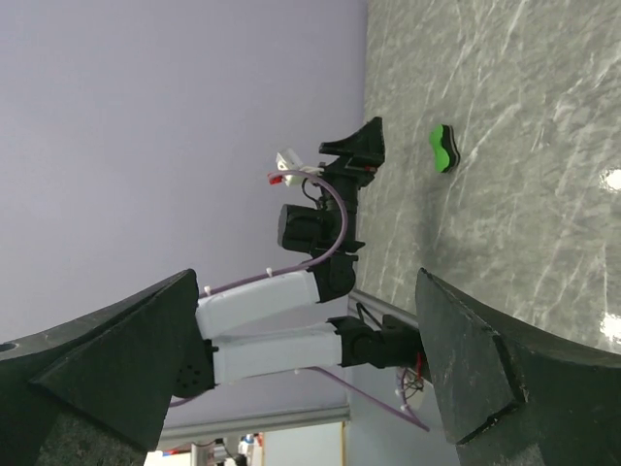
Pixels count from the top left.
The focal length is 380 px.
The spot at (x=345, y=363) sits 59 cm from the camera.
Between the spot at (x=292, y=226) and the spot at (x=593, y=330), the distance is 37 cm.
Comparing the spot at (x=593, y=330) with the spot at (x=375, y=440), the nearer to the camera is the spot at (x=593, y=330).
Taking depth into account, the spot at (x=133, y=19) and the spot at (x=345, y=363) are 80 cm apart.
In camera coordinates, the spot at (x=133, y=19) has a depth of 78 cm.
